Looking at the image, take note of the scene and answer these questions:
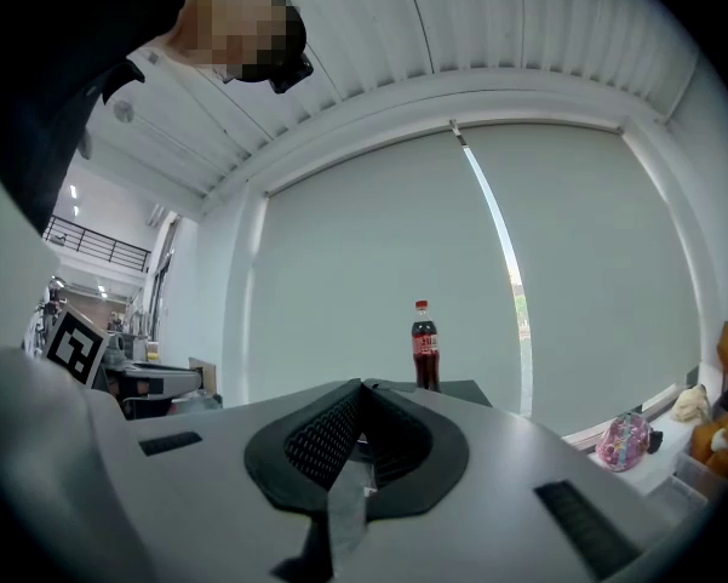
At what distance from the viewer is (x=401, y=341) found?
83.6cm

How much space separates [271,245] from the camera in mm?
1337

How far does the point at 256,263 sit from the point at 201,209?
1.38 metres

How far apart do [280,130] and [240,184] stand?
66.5 cm

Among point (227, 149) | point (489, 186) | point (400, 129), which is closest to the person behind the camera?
point (489, 186)

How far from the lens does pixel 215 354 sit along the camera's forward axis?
1.07 meters

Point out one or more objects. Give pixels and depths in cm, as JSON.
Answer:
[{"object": "bottle", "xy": [425, 347], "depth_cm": 38.2}]

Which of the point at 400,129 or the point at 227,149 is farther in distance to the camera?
the point at 227,149

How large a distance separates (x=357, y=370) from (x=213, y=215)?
2.18m

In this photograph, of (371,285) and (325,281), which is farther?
(325,281)

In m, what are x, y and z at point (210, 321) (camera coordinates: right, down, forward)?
(-1.195, 0.238, 1.172)

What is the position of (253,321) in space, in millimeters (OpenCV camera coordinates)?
(-825, 228, 1244)

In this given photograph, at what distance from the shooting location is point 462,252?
31.87 inches

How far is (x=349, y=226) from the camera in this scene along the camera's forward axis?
3.550ft

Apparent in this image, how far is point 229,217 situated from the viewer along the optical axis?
1.40 metres

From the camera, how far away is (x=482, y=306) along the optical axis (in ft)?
2.40

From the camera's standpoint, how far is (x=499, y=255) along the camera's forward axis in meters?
0.74

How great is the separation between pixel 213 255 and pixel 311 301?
3.752 ft
